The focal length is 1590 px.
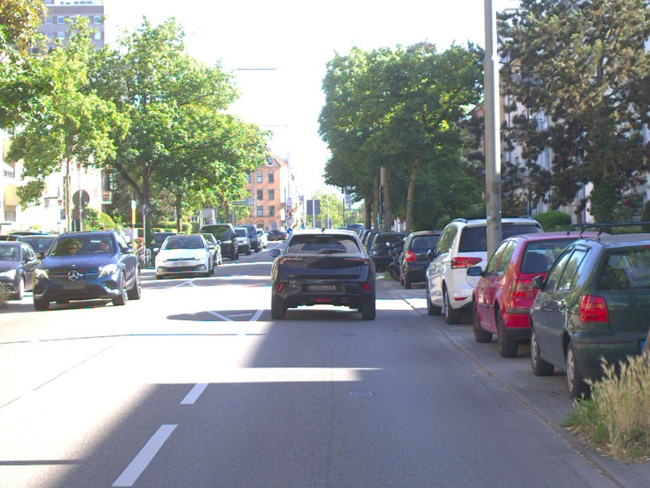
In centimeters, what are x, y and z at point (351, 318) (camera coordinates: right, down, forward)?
(47, 128, 2784)

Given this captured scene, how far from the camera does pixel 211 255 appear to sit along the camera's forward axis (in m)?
52.9

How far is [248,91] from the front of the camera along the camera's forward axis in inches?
2985

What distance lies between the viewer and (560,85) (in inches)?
1812

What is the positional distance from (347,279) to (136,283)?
880 cm

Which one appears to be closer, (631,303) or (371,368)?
(631,303)

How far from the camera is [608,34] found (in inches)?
1922

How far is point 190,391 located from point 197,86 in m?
62.2

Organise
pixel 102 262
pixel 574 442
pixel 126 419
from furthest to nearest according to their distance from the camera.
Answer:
pixel 102 262 → pixel 126 419 → pixel 574 442

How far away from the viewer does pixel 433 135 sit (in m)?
47.1

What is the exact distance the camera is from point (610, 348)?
13176 mm

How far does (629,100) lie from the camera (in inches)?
1901

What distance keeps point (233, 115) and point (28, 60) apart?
3840 centimetres

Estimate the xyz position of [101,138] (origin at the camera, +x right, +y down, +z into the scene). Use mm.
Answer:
(-7376, -3465, 52631)

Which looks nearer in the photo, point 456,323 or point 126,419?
point 126,419

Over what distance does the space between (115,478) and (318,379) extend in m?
6.61

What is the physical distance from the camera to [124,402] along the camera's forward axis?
14231 millimetres

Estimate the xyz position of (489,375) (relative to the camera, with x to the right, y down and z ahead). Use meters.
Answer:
(1.77, 1.40, 17.11)

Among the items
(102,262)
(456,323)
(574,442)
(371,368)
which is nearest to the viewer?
(574,442)

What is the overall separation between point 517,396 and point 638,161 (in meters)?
30.1

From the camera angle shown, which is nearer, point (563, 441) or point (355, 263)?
point (563, 441)

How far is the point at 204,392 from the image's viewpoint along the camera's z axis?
15.2 meters

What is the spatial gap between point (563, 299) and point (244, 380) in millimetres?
3565
